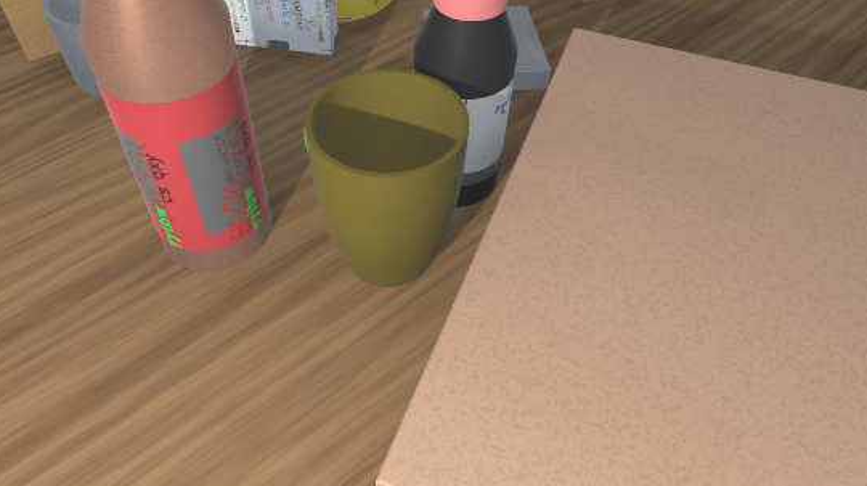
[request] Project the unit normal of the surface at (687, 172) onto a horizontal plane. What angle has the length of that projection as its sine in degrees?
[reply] 0
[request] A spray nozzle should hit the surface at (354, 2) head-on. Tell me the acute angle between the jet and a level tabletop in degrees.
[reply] 0
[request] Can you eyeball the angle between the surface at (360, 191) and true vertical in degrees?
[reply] 1
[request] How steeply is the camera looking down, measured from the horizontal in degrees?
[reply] 51
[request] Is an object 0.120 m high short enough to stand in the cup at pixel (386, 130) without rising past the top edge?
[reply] no
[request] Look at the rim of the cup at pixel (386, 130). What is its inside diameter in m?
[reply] 0.058
